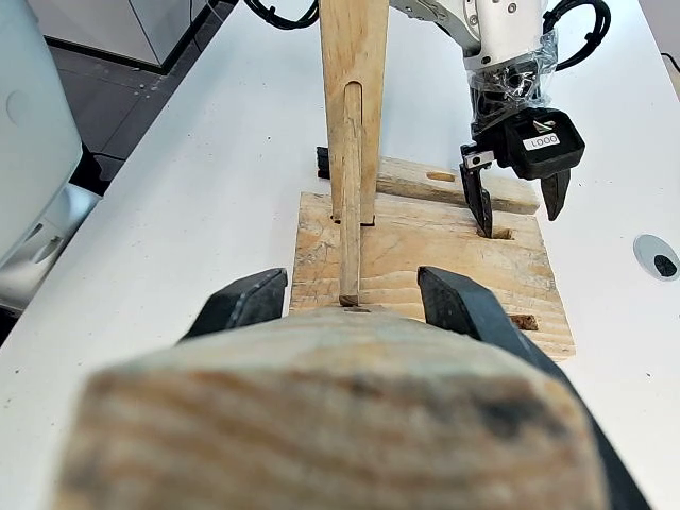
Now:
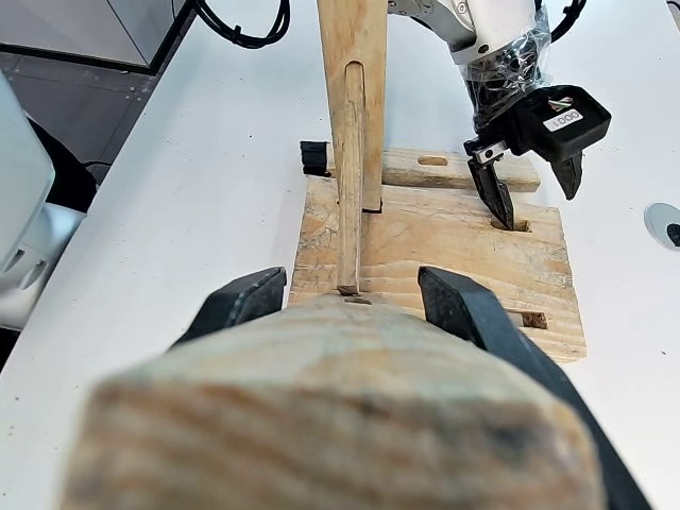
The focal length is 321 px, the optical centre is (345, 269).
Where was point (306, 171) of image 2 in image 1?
[321, 175]
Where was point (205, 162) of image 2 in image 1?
[224, 158]
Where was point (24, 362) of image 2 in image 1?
[28, 336]
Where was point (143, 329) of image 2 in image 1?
[152, 313]
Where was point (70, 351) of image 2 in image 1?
[76, 328]
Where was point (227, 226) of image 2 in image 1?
[242, 221]
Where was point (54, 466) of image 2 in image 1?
[50, 443]
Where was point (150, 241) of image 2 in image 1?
[165, 228]
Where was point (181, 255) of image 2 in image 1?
[194, 244]
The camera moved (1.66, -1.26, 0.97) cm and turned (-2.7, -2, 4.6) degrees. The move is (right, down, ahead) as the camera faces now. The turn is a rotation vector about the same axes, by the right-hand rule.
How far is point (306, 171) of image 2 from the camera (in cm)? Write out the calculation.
Same point in image 1: (321, 175)
Lens distortion: small
Corrected for the turn = (321, 175) rotated by (2.7, 2, -4.6) degrees = (324, 160)
Shift in x = 324 - 306 = 18 px
Pixels from centre = 324 - 345 = -21 px
Depth = (focal length * move right - pixels from centre * move ahead) / shift = (321 * 1.66 - (-21) * 0.97) / 18 = (532.86 - (-20.37)) / 18 = 553.23 / 18 = 30.7 cm
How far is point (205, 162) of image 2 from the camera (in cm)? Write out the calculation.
Same point in image 1: (224, 158)
Lens distortion: small
Corrected for the turn = (224, 158) rotated by (2.7, 2, -4.6) degrees = (226, 152)
Shift in x = 226 - 205 = 21 px
Pixels from centre = 226 - 345 = -119 px
Depth = (focal length * move right - pixels from centre * move ahead) / shift = (321 * 1.66 - (-119) * 0.97) / 21 = (532.86 - (-115.43)) / 21 = 648.29 / 21 = 30.9 cm
